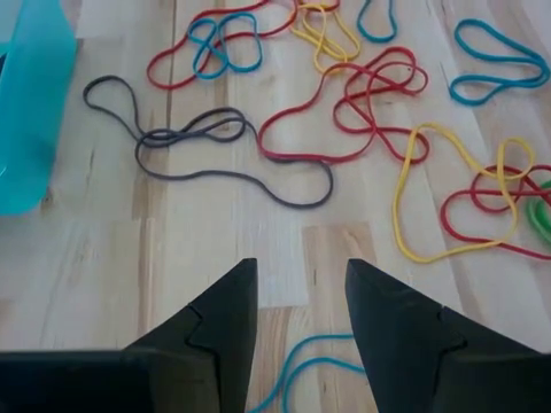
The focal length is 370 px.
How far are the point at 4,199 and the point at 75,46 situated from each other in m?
0.156

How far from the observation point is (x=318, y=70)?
0.291 meters

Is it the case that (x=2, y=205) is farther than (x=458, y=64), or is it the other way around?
(x=458, y=64)

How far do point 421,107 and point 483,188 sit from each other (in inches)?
2.90

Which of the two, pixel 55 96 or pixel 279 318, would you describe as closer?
pixel 279 318

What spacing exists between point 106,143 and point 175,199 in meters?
0.072

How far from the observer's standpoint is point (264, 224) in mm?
239

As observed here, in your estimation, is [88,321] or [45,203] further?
[45,203]

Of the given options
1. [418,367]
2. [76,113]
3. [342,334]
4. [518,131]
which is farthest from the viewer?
[76,113]

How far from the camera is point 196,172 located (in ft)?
0.841

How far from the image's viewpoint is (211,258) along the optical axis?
23.0cm

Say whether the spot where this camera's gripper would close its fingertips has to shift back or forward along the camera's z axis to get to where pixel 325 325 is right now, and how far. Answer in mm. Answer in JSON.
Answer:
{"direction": "forward", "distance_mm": 102}

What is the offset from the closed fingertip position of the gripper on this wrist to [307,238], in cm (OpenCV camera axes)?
(1.1, 0.0, 12.5)

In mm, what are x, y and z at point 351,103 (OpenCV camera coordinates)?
(56, -75, 274)

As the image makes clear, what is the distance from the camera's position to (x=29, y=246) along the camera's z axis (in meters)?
0.238

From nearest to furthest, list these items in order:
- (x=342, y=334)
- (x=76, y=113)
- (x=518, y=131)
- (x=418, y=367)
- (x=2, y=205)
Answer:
(x=418, y=367)
(x=342, y=334)
(x=2, y=205)
(x=518, y=131)
(x=76, y=113)

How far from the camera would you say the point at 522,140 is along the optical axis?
10.13 inches

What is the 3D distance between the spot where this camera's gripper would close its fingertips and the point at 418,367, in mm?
48

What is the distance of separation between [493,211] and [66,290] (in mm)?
271

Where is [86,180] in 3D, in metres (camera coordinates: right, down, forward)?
(-0.132, -0.018, 0.257)

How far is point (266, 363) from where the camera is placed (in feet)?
0.671

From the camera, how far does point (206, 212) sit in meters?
0.244

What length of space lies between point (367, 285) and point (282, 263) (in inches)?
5.60

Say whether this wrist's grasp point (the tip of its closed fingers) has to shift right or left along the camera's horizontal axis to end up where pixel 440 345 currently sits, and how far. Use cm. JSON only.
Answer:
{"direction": "right", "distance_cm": 1.8}

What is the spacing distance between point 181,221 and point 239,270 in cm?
15.5

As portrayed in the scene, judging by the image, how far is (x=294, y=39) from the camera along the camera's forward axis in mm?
306

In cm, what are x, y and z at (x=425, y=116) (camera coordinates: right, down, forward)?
(10.8, -6.5, 27.0)
